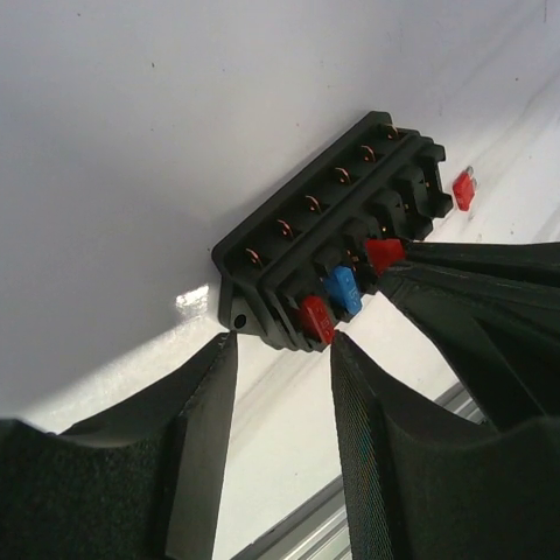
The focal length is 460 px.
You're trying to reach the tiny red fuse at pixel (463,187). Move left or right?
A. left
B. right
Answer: B.
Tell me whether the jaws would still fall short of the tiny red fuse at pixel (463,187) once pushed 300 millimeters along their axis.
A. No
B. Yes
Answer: A.
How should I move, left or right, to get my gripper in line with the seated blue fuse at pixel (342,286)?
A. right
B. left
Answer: A.
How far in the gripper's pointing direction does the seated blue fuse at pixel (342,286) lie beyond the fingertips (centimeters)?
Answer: 1.1 centimeters
